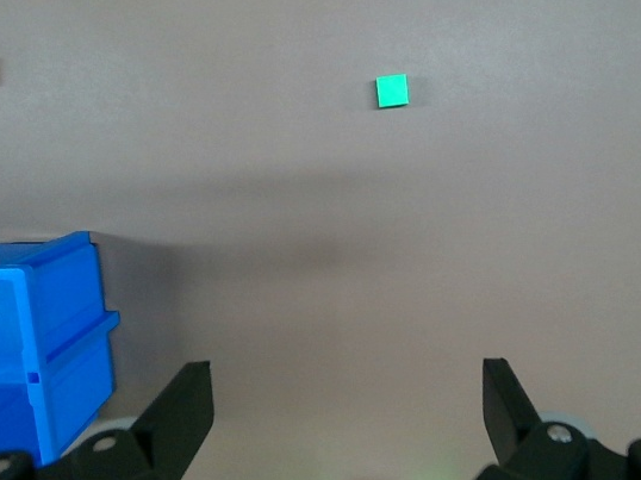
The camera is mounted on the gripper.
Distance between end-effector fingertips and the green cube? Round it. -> 43 cm
